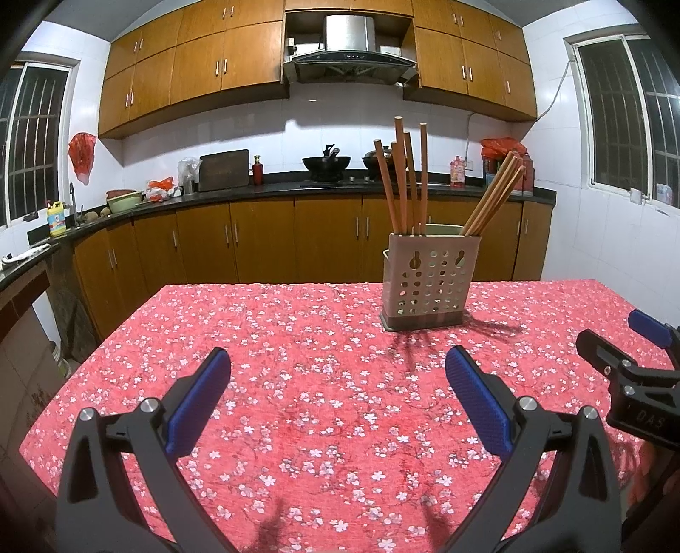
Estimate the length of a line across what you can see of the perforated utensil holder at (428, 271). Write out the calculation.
Physical size ≈ 15.6 cm
Edge pixels: (427, 328), (433, 224)
Size in pixels = √((433 − 427)² + (328 − 224)²) = 104 px
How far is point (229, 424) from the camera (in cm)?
21.2
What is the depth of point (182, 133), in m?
1.643
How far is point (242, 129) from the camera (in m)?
1.696
